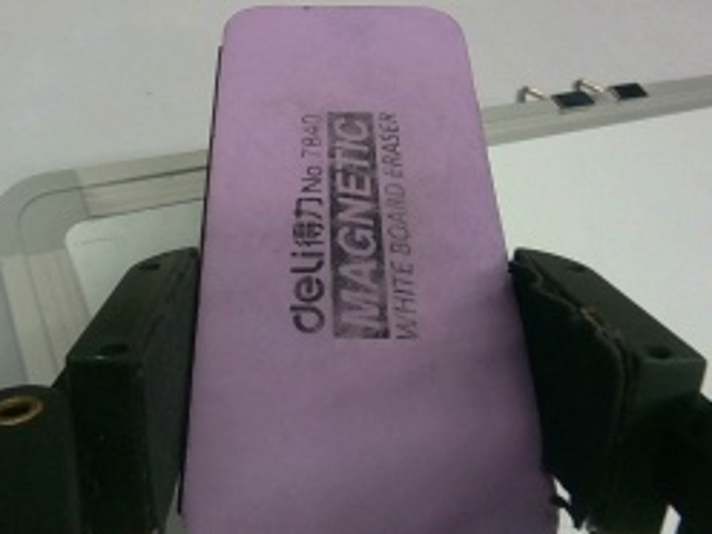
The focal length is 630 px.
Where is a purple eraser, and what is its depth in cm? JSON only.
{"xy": [366, 475], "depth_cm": 7.8}
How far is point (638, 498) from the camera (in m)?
0.071
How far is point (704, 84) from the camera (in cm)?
28.6
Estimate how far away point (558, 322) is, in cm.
8.0
